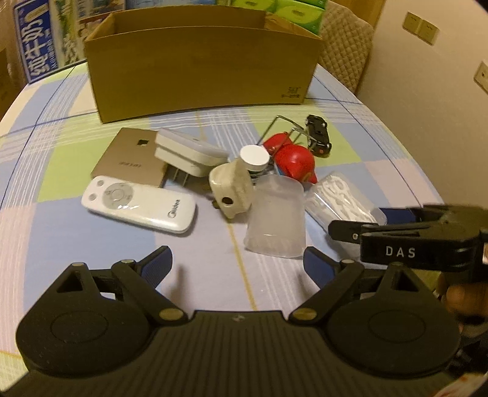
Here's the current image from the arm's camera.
Input: After mirroring the image left-to-right, is the white remote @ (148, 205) on the right or left side?
Output: right
Input: Moving the cardboard box @ (156, 60) away from the photo's centre by pulling: which side is the puller on, right or left?
Output: left
Input: Moving leftward in the image from the white remote, is the gripper heading toward or away from the translucent plastic cup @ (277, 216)?
Output: away from
Input: With col = int(2 * x / width), which index would the cardboard box @ (156, 60) get, column 1 or column 0?
Output: column 0
